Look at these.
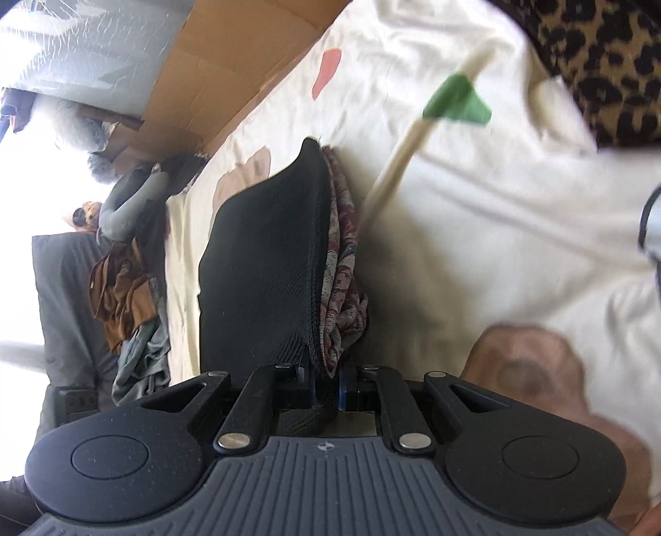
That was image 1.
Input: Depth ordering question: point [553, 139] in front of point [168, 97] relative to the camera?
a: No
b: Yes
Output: b
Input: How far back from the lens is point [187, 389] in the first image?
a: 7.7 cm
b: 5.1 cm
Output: a
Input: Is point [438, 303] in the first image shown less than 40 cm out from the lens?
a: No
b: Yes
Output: b
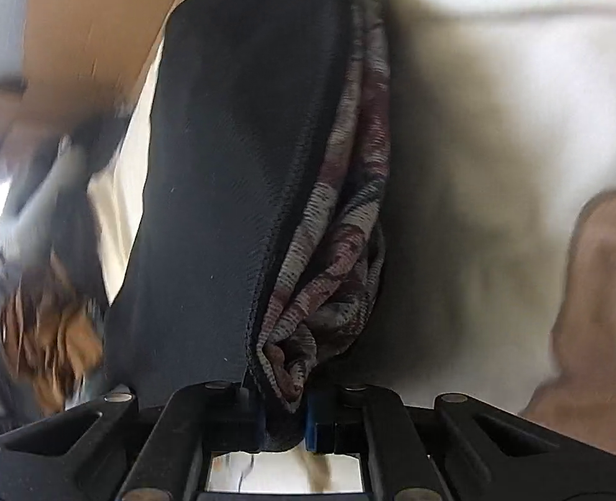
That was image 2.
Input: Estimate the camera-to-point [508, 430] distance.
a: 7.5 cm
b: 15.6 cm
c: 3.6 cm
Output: a
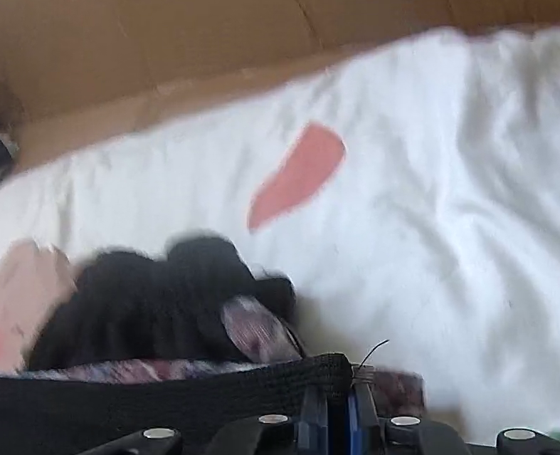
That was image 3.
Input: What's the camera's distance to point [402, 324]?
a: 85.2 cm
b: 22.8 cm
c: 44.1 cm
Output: b
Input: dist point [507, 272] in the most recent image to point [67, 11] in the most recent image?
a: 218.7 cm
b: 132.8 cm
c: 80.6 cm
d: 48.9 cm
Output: d
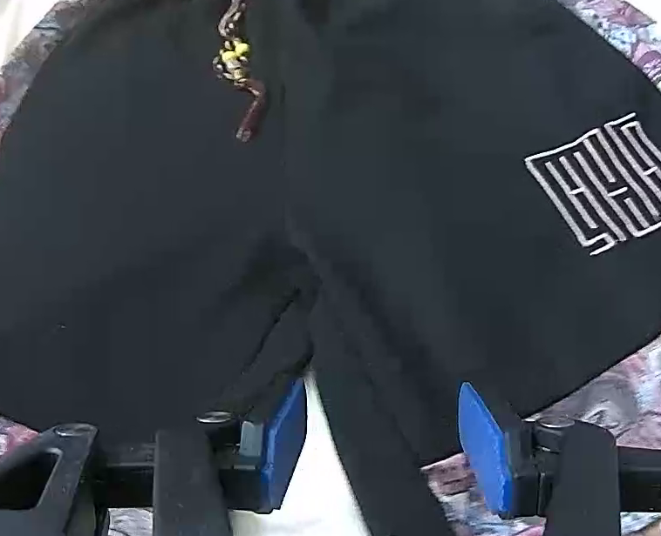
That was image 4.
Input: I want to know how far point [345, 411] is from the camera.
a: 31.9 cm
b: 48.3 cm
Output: a
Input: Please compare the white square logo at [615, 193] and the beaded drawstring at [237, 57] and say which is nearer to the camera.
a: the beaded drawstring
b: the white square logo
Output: b
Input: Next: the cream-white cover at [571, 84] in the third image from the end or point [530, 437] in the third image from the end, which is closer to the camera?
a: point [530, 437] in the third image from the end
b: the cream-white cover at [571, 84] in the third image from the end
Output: a
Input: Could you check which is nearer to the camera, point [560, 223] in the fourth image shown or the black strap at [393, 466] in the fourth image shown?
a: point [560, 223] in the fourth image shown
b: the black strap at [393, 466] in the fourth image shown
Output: b
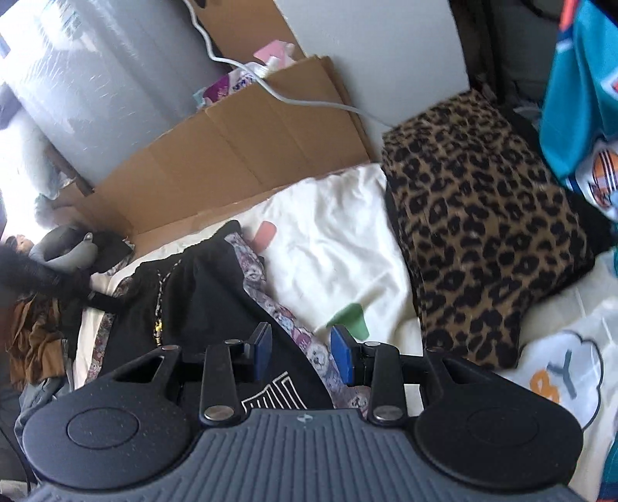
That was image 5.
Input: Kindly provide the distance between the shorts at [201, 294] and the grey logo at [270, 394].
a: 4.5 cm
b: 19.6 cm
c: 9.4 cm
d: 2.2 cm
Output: b
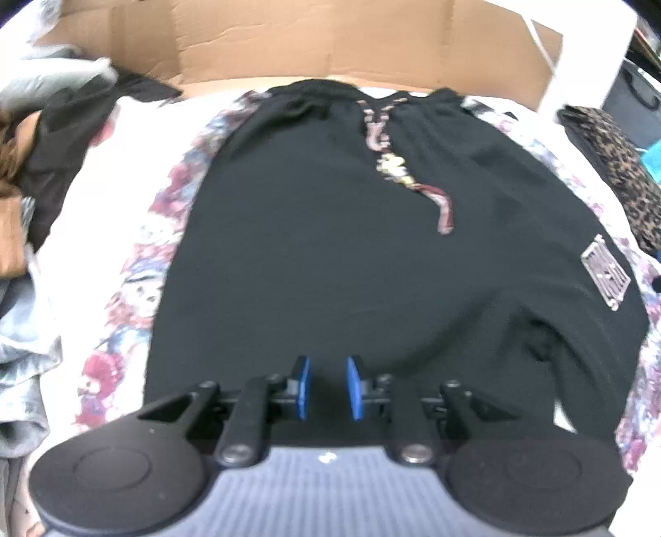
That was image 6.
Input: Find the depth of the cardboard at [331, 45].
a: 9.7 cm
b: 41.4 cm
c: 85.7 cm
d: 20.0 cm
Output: b
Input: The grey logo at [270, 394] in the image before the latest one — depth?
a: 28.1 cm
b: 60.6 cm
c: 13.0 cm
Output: a
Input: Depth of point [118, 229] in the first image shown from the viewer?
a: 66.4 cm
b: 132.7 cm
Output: a
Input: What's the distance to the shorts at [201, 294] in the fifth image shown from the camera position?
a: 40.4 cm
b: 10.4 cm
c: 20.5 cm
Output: a
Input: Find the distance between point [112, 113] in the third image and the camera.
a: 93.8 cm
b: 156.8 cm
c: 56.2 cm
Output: c
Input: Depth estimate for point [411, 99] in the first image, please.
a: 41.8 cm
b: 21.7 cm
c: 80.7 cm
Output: b
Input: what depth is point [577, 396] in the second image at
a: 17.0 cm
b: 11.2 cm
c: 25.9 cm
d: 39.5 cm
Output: b
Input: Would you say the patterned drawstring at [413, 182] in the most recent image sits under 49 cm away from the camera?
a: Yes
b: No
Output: a
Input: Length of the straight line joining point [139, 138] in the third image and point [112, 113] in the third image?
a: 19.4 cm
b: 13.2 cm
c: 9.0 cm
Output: b
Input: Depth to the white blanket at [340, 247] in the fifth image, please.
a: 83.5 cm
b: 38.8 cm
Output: b
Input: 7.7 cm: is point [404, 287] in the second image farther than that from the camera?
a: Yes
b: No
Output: a
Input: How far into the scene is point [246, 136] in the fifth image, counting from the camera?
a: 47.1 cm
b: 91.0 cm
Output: a
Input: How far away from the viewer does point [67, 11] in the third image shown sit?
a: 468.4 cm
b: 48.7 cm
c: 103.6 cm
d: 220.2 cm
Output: b
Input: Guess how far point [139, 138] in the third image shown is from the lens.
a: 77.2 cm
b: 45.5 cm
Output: b
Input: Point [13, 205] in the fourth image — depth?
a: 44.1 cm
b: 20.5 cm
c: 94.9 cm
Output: a
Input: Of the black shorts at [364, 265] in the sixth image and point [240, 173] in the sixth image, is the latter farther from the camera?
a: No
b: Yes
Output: b
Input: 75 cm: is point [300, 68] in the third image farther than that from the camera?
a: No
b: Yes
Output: a
